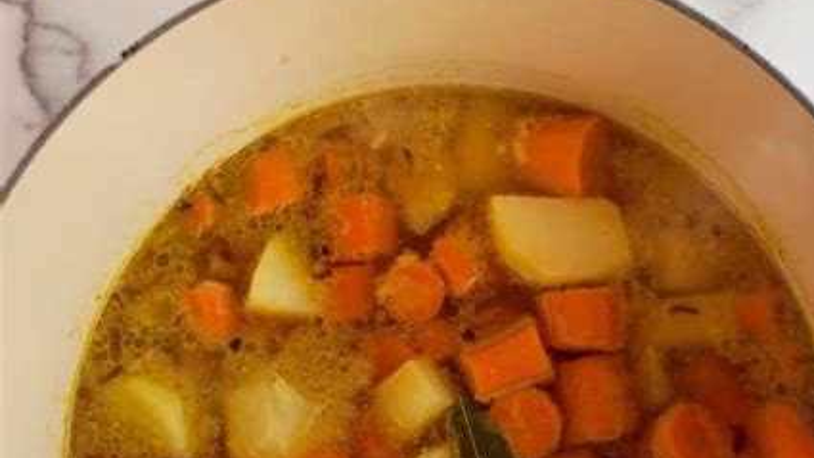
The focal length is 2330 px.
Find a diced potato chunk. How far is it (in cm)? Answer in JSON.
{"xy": [560, 238], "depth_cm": 68.2}
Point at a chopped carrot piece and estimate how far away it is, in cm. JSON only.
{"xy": [594, 399], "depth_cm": 68.1}
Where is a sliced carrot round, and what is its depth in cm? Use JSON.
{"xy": [564, 154], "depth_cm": 68.3}
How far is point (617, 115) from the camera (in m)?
0.685
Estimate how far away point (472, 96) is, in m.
0.689
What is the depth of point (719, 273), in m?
0.687
